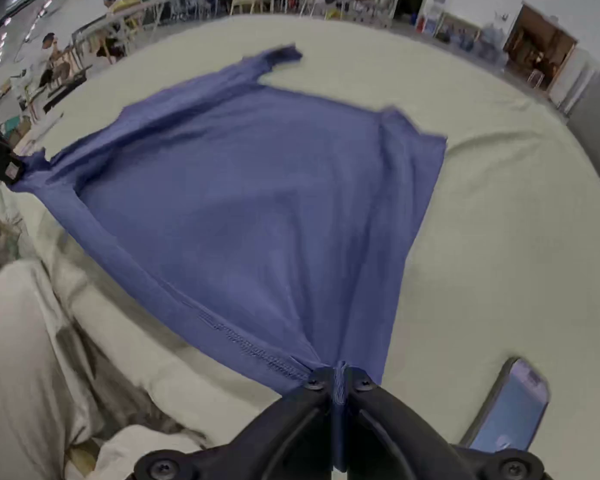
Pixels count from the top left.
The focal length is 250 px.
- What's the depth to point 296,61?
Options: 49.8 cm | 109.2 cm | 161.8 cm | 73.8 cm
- 49.8 cm
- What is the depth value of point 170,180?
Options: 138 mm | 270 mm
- 270 mm
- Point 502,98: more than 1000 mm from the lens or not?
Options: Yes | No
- No
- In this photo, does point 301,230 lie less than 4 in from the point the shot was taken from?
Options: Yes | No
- No
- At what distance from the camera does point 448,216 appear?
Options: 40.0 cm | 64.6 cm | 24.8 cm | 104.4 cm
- 24.8 cm
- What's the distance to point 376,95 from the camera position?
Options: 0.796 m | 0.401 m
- 0.401 m
